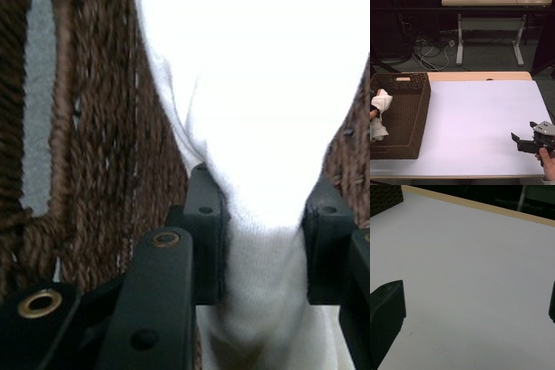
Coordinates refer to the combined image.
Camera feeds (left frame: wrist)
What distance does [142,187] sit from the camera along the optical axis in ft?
0.653

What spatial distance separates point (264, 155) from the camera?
0.281ft

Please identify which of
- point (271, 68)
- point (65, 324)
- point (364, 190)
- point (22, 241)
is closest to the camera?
point (65, 324)

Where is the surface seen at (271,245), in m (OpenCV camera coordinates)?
(0.023, 0.016, 0.085)

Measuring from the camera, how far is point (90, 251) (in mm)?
159

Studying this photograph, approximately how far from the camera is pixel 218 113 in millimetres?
88

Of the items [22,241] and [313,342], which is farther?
[22,241]

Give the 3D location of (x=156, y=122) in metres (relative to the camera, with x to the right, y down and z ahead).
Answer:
(-0.016, -0.037, 0.199)

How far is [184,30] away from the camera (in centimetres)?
9.0

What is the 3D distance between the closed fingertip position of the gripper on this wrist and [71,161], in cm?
8.1

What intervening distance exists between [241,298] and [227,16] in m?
0.074

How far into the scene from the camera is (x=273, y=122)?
8.5cm

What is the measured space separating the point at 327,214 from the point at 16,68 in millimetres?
99

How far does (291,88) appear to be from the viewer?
8.3 centimetres

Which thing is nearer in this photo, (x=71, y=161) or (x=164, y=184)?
(x=71, y=161)

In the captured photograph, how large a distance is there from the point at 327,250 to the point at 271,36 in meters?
0.056

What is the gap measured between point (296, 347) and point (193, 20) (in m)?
0.095

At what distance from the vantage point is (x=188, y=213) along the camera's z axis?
8.1 cm

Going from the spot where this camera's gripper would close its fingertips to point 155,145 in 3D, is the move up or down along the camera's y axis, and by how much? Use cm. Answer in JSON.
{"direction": "up", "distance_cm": 2.9}

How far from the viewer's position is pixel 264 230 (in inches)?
3.36

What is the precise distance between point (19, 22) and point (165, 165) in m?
0.105

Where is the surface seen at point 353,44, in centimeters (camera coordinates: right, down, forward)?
(4.4, -3.7, 8.2)

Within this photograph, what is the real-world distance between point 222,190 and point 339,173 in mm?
119

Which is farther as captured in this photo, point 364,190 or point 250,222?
point 364,190

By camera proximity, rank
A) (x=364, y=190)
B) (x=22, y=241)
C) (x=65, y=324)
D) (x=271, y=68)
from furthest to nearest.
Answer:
(x=364, y=190), (x=22, y=241), (x=271, y=68), (x=65, y=324)

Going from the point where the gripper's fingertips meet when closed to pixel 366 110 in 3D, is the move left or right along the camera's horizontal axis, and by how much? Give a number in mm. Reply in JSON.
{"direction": "right", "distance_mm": 78}

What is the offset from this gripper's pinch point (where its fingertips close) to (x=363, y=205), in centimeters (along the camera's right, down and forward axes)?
(7.6, 0.5, 6.8)
